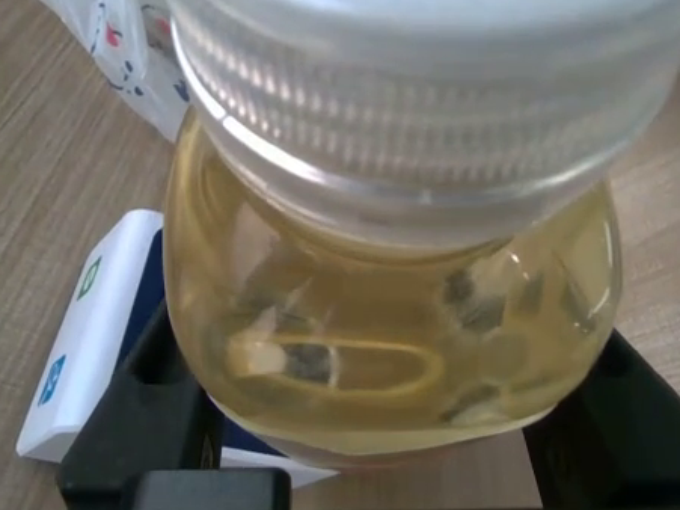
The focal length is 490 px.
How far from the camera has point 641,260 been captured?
399mm

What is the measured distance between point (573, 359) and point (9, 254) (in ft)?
0.71

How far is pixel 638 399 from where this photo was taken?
2.97 inches

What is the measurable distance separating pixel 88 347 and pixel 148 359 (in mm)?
98

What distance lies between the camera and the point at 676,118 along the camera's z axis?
423 mm

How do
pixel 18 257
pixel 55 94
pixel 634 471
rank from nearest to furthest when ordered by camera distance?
pixel 634 471
pixel 18 257
pixel 55 94

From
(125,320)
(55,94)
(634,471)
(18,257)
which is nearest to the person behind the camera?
(634,471)

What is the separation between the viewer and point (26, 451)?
170 mm

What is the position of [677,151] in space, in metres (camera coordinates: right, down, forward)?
(0.272, -0.084, 0.411)

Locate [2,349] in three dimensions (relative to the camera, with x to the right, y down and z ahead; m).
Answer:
(-0.132, 0.037, 0.185)

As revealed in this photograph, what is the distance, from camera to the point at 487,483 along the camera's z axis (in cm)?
31.8

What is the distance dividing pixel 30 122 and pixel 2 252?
0.07m

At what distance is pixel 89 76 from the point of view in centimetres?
27.2

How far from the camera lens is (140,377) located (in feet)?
0.26

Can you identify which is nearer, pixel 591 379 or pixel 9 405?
pixel 591 379

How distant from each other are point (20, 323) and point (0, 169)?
0.245 ft

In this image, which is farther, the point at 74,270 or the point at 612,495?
the point at 74,270

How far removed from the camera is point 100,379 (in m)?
0.15

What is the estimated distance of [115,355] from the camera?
0.16 metres

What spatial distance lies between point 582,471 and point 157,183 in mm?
248

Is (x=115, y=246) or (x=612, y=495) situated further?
(x=115, y=246)

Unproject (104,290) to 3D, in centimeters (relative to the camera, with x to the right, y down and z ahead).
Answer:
(-8.8, 1.3, 17.9)
